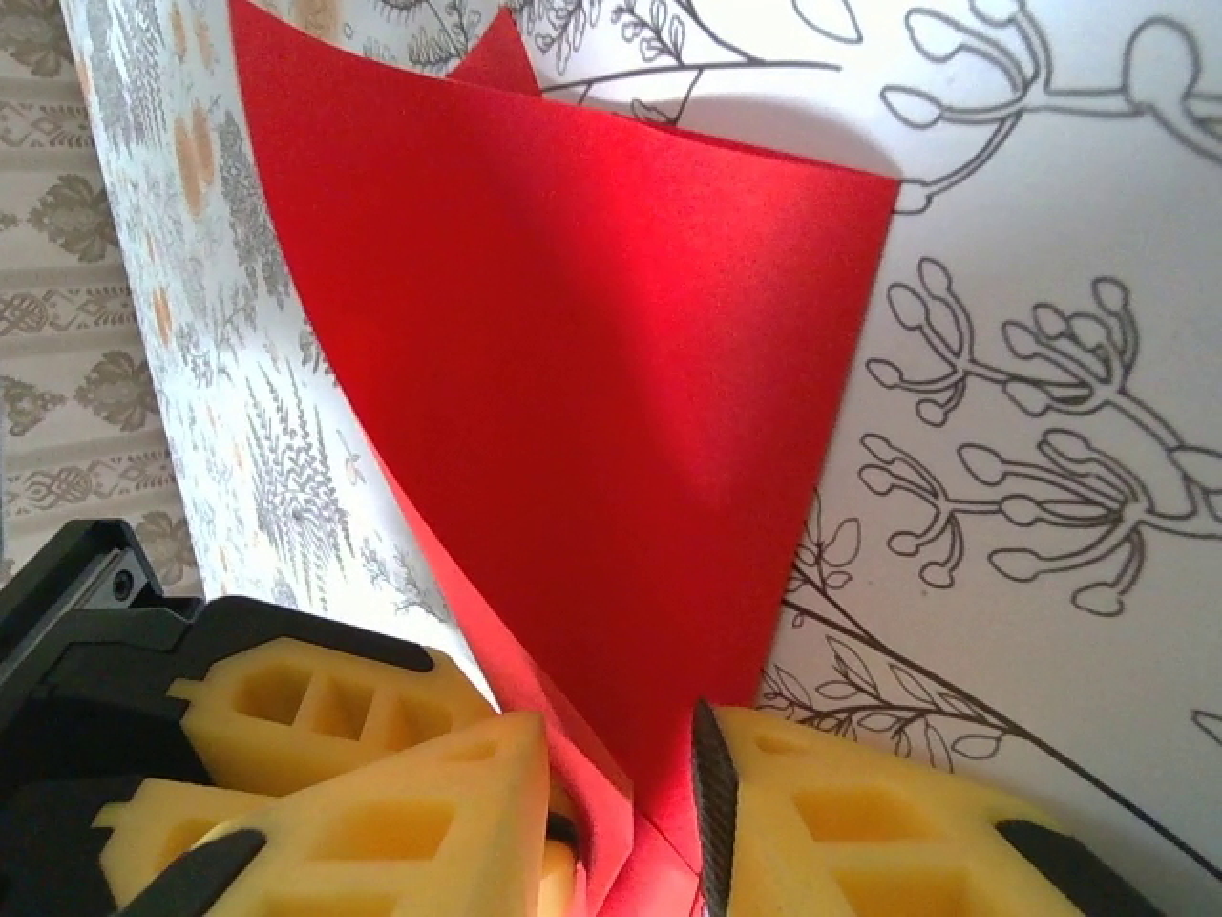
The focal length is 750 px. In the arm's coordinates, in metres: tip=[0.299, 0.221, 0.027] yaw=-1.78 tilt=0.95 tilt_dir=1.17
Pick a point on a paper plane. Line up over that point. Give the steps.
Paper plane: at (611, 384)
Where the gripper would land: (681, 715)
Gap right in the image: about -0.013 m
Gap up in the image: about 0.042 m
Image right, in the arm's axes = (cos(yaw), sin(yaw)) = (cos(-1.78), sin(-1.78)) = (-0.208, -0.978)
Image up, in the arm's axes = (-sin(yaw), cos(yaw)) = (0.978, -0.208)
Move = gap right * image right + gap up * image up = -0.013 * (-0.208, -0.978) + 0.042 * (0.978, -0.208) = (0.044, 0.004) m
Target = tip + move = (0.299, 0.221) + (0.044, 0.004) = (0.343, 0.225) m
Length of the move = sqrt(0.044^2 + 0.004^2) = 0.044 m
Lined up already (within 0.02 m)? 0.044 >= 0.02, so no
